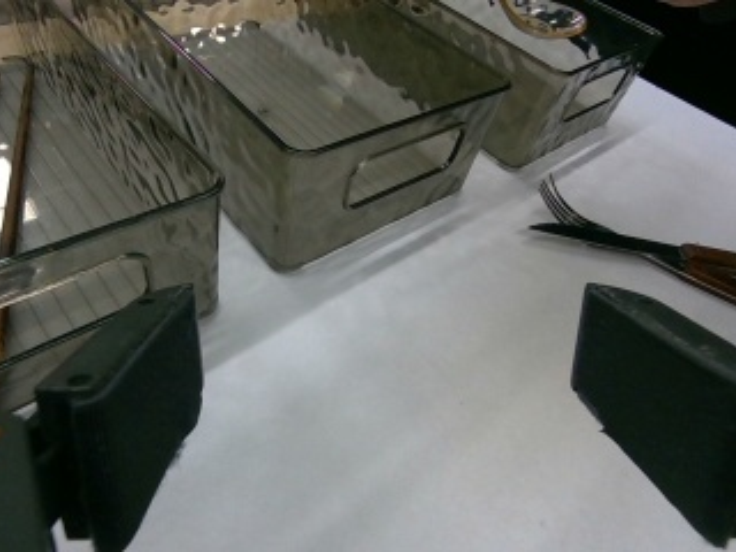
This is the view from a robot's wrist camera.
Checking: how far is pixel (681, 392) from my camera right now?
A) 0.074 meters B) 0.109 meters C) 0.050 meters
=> A
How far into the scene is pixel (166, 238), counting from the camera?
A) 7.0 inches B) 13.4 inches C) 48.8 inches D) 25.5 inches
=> A
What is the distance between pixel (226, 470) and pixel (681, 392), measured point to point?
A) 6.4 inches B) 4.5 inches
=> A
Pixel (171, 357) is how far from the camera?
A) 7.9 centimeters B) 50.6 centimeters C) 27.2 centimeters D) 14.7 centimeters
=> A
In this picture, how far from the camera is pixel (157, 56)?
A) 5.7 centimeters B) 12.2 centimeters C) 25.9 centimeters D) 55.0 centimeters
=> C
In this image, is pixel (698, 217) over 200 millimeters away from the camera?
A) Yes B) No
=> A
